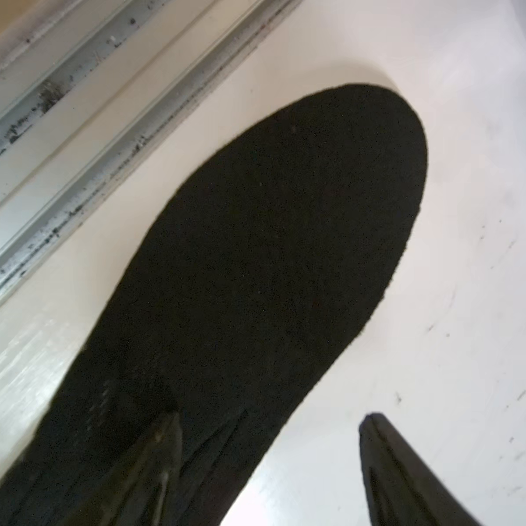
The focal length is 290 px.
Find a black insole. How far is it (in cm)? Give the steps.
Position in the image: (252, 286)
Edge pixels: (125, 272), (311, 387)
Apparent size = sqrt((311 - 125)^2 + (387 - 272)^2) = 219 px
Real size ≈ 7.3 cm
Depth = focal length * real size / apparent size = 290 * 7.3 / 219 = 9.7 cm
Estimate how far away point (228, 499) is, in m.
0.101
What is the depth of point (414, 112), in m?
0.112
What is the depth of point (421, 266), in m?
0.128
